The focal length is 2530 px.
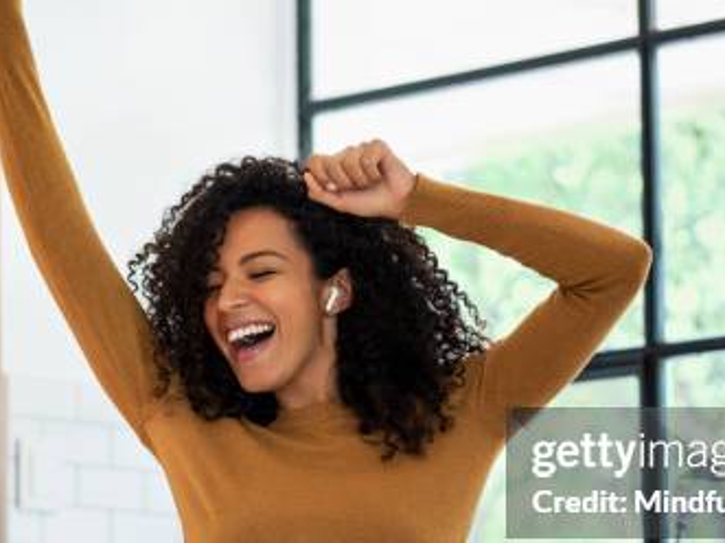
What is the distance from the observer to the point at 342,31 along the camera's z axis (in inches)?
236

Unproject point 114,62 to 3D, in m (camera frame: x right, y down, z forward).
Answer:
(-0.55, -0.46, 5.59)

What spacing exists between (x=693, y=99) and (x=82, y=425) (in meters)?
1.47

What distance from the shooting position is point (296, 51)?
603 cm

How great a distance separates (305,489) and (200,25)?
333cm

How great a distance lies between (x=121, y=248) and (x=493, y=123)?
0.89 meters

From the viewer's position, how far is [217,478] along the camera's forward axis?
2625 millimetres

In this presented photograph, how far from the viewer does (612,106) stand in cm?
545

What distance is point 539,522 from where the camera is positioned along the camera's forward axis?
5413mm

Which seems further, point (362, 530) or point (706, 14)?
point (706, 14)

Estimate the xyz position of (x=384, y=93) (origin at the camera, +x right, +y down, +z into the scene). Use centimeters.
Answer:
(5, -41, 585)

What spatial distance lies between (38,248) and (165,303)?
18 centimetres

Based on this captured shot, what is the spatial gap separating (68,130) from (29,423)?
65cm

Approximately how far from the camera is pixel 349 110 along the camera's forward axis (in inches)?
233

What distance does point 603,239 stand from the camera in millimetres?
2782

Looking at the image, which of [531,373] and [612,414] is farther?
[612,414]

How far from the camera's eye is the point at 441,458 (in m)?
2.69

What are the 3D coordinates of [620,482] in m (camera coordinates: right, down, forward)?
(0.55, 0.45, 5.33)

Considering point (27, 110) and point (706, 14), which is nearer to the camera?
point (27, 110)

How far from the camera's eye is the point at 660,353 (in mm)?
5176

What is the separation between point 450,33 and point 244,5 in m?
0.49
